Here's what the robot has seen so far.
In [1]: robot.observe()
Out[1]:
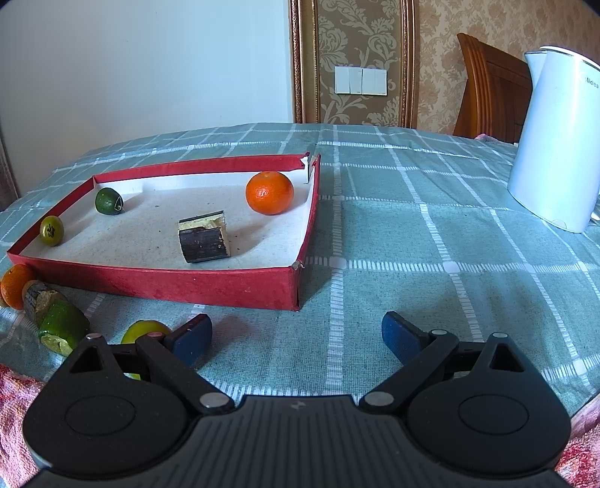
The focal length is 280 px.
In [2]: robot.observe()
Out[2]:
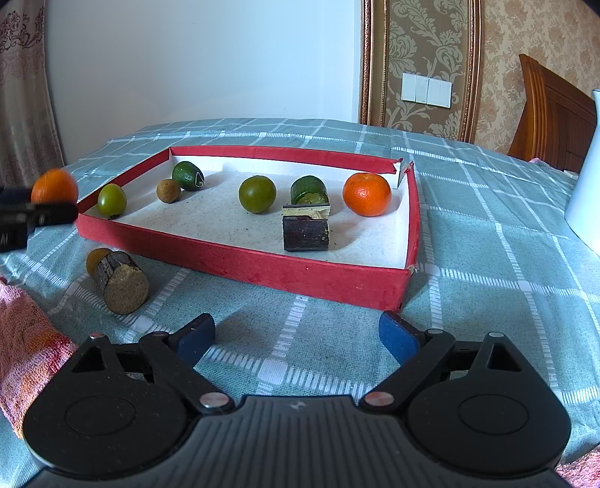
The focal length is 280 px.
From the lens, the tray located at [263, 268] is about 6.7 inches away.
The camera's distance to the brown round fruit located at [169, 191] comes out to 10.5 inches.
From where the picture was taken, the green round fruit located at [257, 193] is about 9.6 inches away.
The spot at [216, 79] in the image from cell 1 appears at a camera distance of 29.4 inches.
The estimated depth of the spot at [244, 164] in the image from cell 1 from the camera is 12.0 inches.
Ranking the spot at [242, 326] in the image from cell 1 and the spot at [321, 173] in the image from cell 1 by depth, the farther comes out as the spot at [321, 173] in the image from cell 1.
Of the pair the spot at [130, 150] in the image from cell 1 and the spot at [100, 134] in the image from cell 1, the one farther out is the spot at [100, 134] in the image from cell 1.
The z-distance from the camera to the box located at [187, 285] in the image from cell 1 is 6.2 inches.
